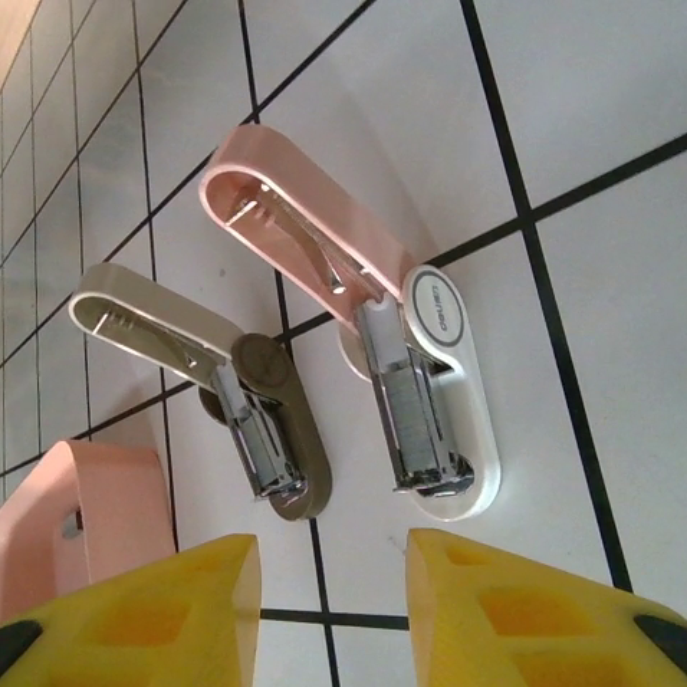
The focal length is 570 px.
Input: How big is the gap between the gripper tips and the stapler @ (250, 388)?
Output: 0.106 m
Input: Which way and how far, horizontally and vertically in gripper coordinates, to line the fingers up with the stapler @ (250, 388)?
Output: 0.026 m to the left, 0.026 m down
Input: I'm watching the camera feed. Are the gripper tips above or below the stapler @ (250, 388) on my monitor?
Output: below
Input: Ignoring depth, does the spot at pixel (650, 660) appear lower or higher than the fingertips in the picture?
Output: lower
